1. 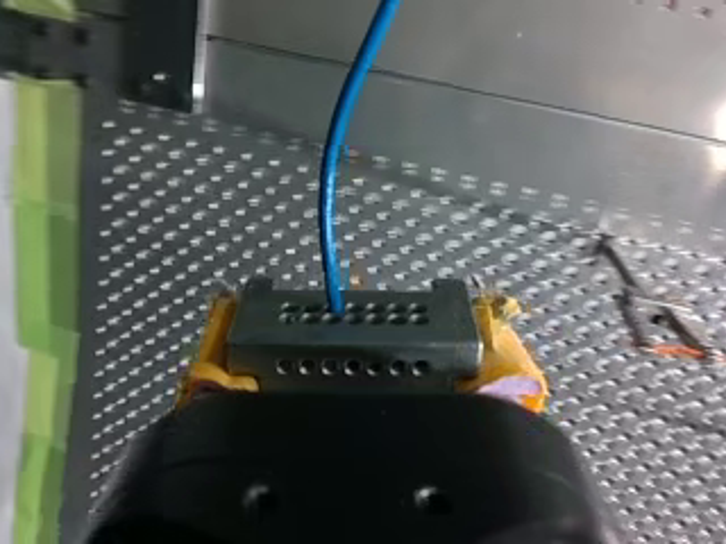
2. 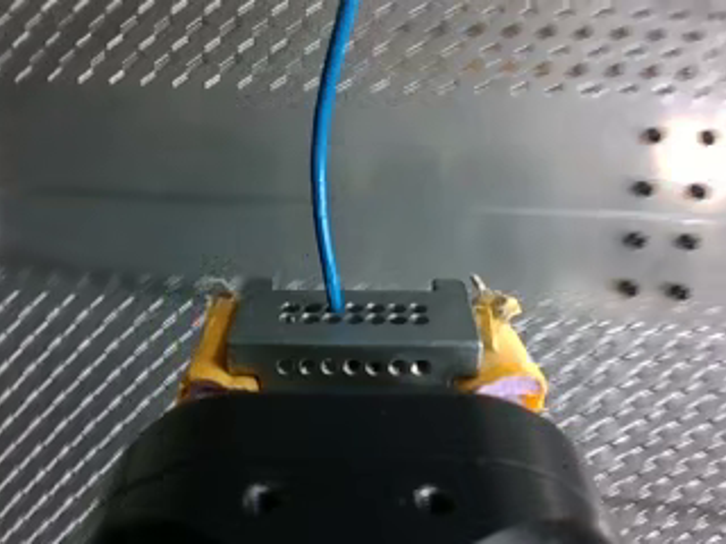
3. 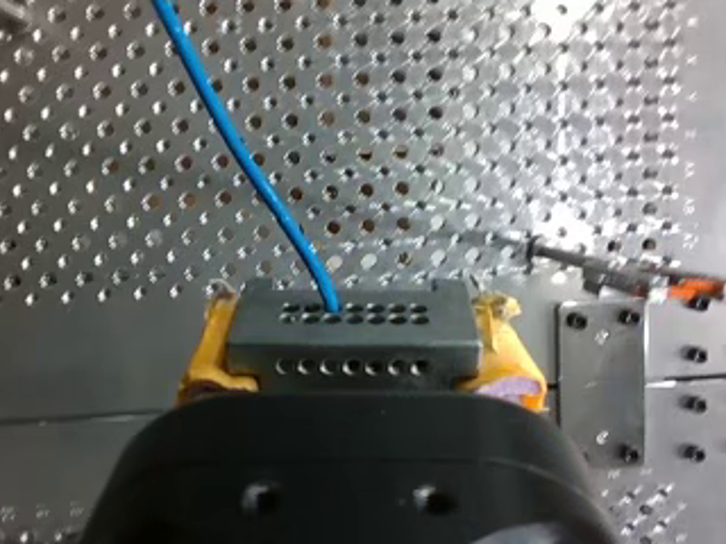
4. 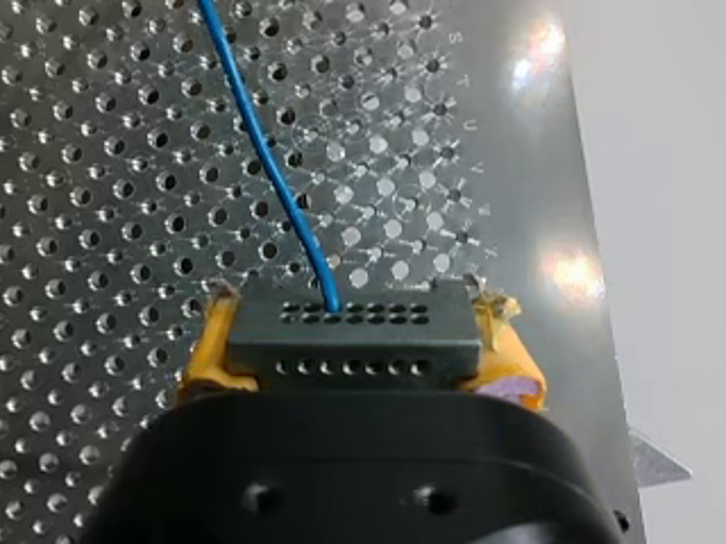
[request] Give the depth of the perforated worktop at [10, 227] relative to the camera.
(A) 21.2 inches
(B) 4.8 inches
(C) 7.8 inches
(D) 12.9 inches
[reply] D
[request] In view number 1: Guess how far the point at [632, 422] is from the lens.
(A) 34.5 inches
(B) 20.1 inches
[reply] B
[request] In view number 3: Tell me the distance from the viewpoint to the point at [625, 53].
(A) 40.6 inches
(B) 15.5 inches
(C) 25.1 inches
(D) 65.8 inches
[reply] B
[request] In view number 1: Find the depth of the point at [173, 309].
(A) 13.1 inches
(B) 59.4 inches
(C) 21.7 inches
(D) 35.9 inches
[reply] C
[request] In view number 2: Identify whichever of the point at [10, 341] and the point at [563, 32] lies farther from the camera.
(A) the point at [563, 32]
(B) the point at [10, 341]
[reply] B
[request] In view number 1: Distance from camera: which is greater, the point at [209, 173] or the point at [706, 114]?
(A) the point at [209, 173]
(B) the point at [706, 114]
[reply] A
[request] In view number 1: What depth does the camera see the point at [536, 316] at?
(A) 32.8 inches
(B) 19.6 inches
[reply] B
